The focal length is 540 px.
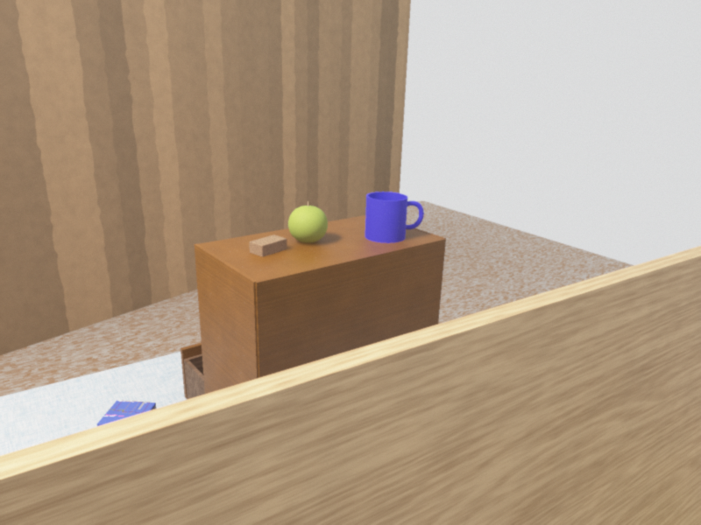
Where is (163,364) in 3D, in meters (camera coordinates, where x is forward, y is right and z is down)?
(1.429, -0.496, 0.270)

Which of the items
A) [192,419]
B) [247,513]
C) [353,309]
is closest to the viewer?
[192,419]

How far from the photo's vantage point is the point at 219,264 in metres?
0.938

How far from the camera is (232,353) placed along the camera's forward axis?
37.99 inches

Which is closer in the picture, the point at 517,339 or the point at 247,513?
the point at 247,513

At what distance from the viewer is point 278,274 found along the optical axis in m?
0.881

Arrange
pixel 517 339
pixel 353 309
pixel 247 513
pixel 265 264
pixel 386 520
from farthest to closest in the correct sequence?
pixel 353 309, pixel 265 264, pixel 517 339, pixel 386 520, pixel 247 513

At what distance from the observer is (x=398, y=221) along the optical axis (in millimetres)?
1051

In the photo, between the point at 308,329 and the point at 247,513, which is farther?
the point at 308,329

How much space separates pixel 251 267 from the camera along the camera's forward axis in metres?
0.908

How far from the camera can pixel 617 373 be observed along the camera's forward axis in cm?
60.4

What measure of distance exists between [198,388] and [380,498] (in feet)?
2.762

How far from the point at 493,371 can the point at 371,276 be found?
53.6 cm

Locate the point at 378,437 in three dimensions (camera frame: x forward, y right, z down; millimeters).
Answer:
(411, 22, 133)

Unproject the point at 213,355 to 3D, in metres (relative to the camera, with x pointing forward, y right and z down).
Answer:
(1.045, -0.265, 0.181)

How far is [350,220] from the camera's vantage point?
121.6 cm

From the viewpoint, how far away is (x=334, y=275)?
93.8 centimetres

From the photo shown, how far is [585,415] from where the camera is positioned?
0.592 meters

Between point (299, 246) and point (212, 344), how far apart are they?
0.829 ft

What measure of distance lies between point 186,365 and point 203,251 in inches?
14.47

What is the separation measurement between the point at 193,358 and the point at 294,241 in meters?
0.410

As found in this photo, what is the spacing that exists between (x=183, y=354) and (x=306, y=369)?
37.00 inches
